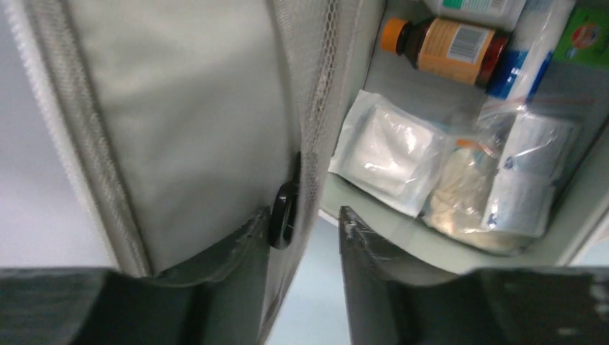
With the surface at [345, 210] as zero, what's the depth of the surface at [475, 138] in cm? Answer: Approximately 13.6 centimetres
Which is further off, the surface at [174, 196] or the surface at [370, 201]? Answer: The surface at [370, 201]
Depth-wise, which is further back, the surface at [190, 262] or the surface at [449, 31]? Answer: The surface at [449, 31]
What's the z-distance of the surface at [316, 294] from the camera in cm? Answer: Approximately 45.7 centimetres
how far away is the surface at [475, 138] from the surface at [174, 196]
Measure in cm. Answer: Approximately 25.2 centimetres
